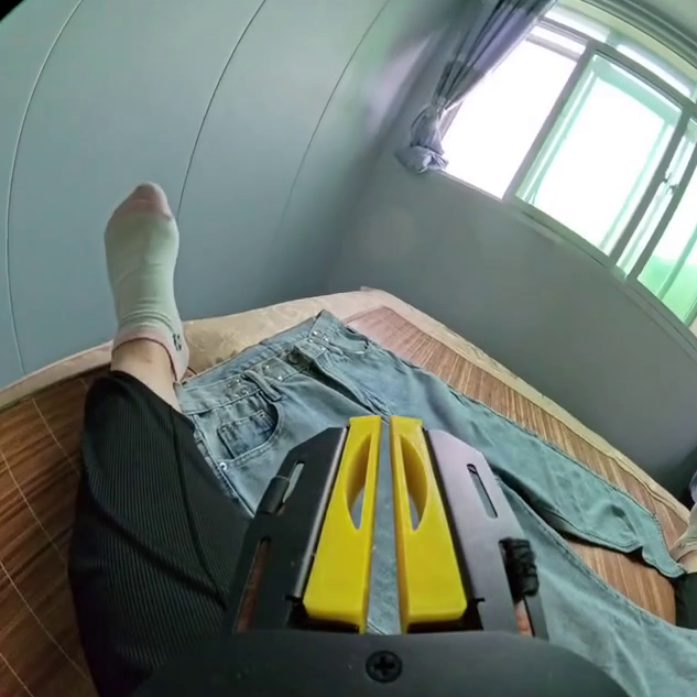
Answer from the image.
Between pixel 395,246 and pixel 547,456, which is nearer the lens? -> pixel 547,456
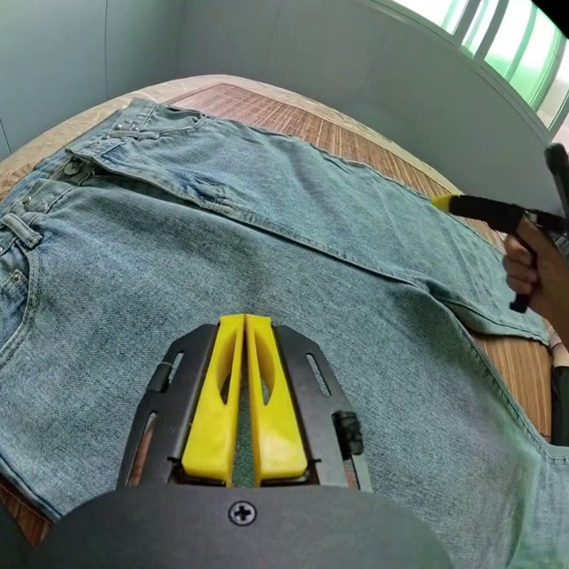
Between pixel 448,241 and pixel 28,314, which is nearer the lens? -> pixel 28,314
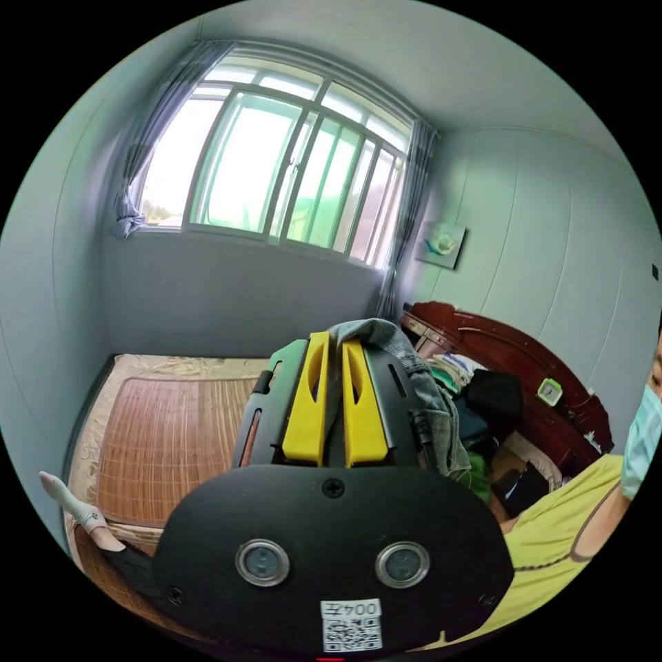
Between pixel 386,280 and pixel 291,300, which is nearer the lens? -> pixel 291,300
